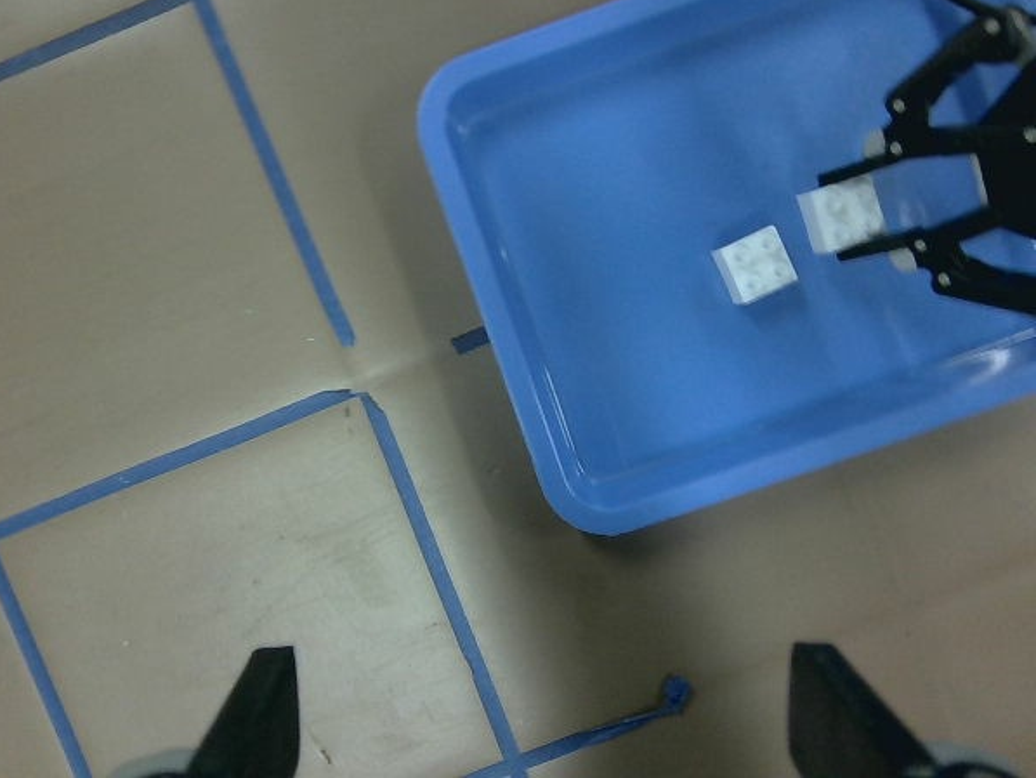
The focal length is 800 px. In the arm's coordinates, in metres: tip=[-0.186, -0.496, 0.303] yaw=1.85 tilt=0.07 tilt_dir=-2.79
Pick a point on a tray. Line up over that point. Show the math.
Tray: at (613, 143)
Spot straight below the gripper: (510, 442)
Error right in the image ≈ 0.062 m
Error up in the image ≈ 0.173 m
Image right, in the arm's axes = (cos(yaw), sin(yaw)) = (cos(1.85), sin(1.85)) = (-0.276, 0.961)
Image up, in the arm's axes = (-sin(yaw), cos(yaw)) = (-0.961, -0.276)
Move = error right · image right + error up · image up = 0.062 · (-0.276, 0.961) + 0.173 · (-0.961, -0.276) = (-0.183, 0.012) m
Goal = tip + move = (-0.186, -0.496) + (-0.183, 0.012) = (-0.369, -0.484) m
Distance to move = √((-0.183)² + 0.012²) = 0.183 m
Lined up to begin with (within 0.02 m)? 0.183 ≥ 0.02, so no
